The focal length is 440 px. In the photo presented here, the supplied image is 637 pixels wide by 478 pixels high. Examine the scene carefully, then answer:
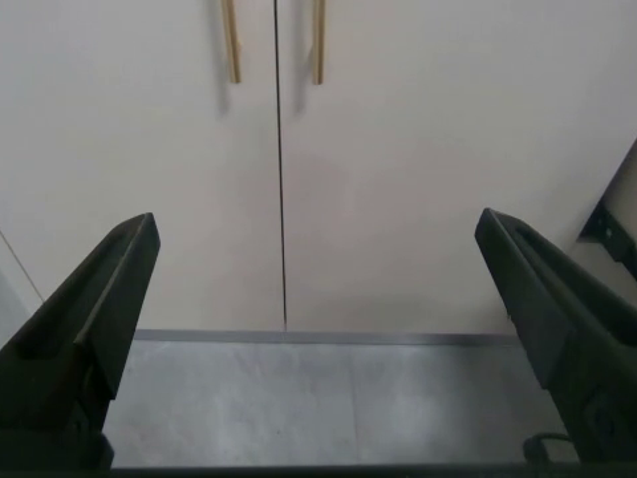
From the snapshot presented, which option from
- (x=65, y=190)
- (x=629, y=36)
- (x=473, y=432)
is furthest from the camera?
(x=473, y=432)

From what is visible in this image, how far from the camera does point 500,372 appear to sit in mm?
822

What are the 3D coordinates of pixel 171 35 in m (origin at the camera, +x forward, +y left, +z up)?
(0.442, 0.153, 0.213)

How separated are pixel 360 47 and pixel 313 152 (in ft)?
0.431

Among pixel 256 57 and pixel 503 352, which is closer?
pixel 256 57

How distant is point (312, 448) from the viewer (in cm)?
71.0

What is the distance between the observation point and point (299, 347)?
83.0cm

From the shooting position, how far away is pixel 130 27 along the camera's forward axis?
0.436 m

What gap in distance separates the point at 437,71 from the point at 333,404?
56.1 centimetres

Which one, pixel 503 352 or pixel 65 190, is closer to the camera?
pixel 65 190

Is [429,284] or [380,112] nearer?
[380,112]

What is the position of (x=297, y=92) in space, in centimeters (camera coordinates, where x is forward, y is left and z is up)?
(48.3, 2.4, 16.3)

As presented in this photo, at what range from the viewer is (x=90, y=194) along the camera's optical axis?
0.575 m

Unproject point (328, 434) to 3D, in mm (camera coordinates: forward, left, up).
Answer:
(726, -16, -329)

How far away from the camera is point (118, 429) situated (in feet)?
2.326

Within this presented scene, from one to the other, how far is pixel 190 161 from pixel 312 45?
208mm

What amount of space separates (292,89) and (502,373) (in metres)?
0.651

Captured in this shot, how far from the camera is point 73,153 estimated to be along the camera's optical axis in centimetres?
53.3

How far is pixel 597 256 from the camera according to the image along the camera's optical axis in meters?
0.635

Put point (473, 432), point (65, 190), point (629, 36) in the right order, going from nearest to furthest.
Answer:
1. point (629, 36)
2. point (65, 190)
3. point (473, 432)

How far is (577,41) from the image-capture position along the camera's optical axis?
44.8 centimetres

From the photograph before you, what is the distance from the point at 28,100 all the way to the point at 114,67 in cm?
12.2

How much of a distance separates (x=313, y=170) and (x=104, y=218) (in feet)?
1.020
